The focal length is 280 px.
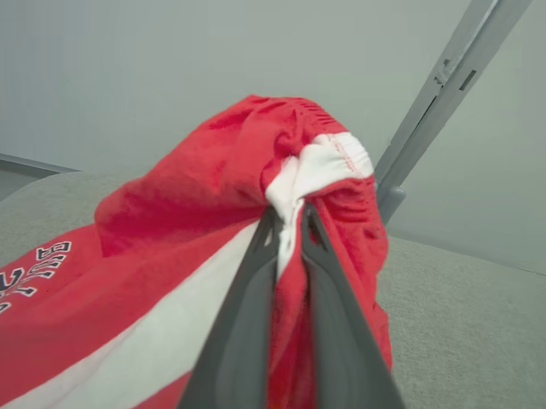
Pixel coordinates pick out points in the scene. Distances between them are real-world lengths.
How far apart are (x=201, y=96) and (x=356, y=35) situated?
287 mm

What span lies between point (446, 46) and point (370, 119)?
0.510 ft

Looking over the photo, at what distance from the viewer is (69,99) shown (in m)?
0.554

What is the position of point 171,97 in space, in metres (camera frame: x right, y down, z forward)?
(-0.193, -0.204, 0.522)

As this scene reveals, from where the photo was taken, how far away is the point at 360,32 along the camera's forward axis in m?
0.403

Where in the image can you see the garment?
(173, 227)

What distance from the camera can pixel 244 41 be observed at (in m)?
0.435

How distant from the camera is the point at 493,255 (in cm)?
68.7

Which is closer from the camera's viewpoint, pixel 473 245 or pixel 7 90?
pixel 7 90

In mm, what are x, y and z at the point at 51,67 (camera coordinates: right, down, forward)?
(-423, -261, 511)

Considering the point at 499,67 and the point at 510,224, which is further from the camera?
the point at 510,224

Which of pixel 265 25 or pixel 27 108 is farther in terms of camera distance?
pixel 27 108

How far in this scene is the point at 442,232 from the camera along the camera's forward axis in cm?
66.2

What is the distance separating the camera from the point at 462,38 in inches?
15.23

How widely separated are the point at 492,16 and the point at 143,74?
1.870 ft

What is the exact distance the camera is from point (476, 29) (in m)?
0.377

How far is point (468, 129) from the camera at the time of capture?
478mm

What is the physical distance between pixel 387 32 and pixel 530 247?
2.136 ft
